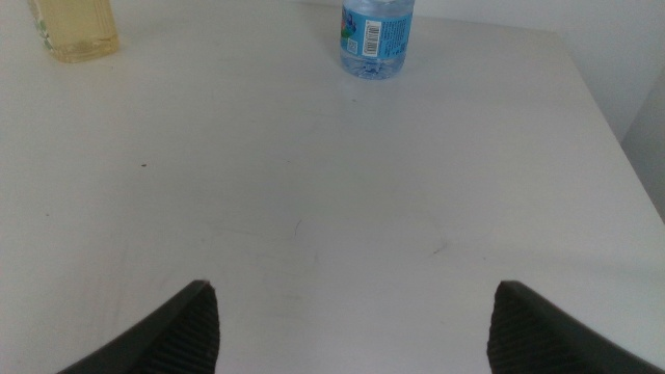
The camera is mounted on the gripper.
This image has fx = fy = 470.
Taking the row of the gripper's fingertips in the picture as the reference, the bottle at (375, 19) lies above it.
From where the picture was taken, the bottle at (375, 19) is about 43.0cm away.
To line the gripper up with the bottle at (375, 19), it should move 3.1cm to the right and 6.5cm up.
